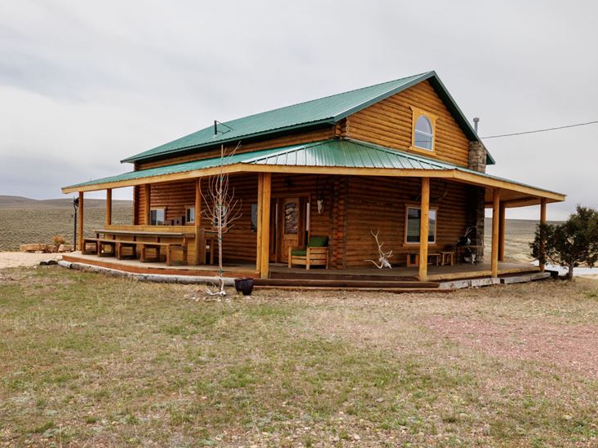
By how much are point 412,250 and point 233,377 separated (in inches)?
446

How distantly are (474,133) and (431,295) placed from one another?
31.9 feet

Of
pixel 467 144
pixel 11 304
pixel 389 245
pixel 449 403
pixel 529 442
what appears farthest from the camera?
pixel 467 144

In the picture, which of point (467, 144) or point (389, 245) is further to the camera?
point (467, 144)

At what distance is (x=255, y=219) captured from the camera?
51.3 ft

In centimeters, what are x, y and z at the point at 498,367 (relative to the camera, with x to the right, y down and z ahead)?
(242, 175, 568)

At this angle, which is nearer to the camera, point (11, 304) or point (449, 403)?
point (449, 403)

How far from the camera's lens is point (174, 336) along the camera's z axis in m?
7.11

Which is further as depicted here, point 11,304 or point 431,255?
point 431,255

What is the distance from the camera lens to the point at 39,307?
9155 millimetres

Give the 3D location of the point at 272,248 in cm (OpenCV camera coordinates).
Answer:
(-84, 80, 1528)

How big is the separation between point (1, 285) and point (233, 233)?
693cm

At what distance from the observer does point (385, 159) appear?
12.6 meters

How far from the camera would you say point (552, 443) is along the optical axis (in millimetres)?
3772

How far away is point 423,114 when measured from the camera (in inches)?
662

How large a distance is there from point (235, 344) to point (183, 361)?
36.3 inches

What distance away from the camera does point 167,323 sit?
787 centimetres

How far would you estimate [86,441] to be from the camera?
3.81m

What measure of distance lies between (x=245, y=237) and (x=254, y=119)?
6842 mm

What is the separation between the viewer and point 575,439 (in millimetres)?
3836

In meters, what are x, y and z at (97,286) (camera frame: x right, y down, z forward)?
(-5.12, 1.59, 12.08)

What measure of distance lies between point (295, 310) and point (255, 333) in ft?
6.46

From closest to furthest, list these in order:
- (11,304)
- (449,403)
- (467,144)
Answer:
(449,403)
(11,304)
(467,144)
